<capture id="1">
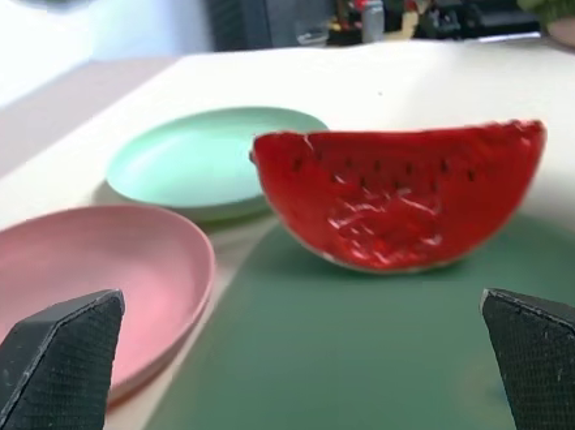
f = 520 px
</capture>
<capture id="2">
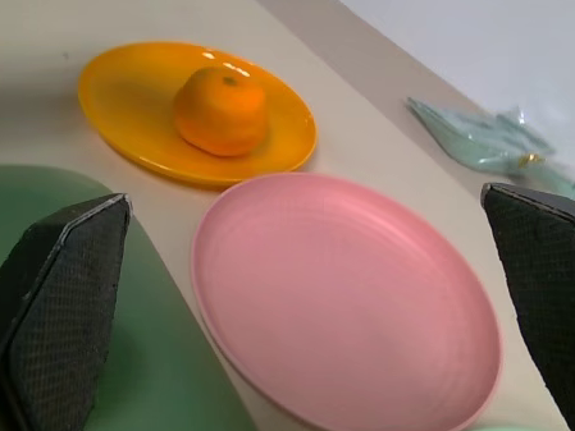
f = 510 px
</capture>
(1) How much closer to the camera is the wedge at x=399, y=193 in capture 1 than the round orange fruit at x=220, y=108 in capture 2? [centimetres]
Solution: 8.8
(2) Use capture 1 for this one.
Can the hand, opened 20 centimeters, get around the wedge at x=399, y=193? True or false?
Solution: true
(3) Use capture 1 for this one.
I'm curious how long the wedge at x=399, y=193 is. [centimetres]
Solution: 13.7
